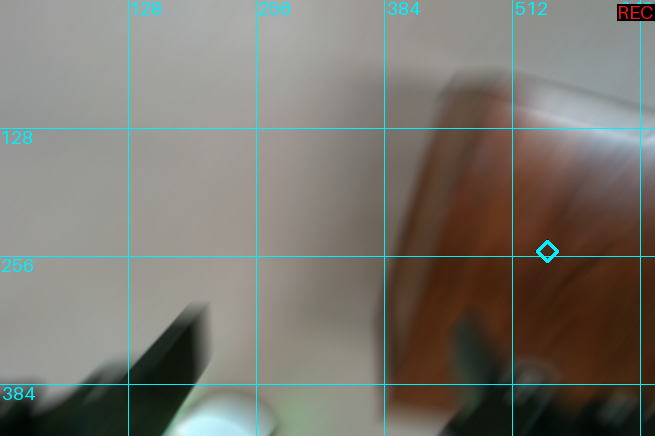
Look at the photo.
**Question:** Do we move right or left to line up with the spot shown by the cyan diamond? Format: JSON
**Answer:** {"result": "right"}

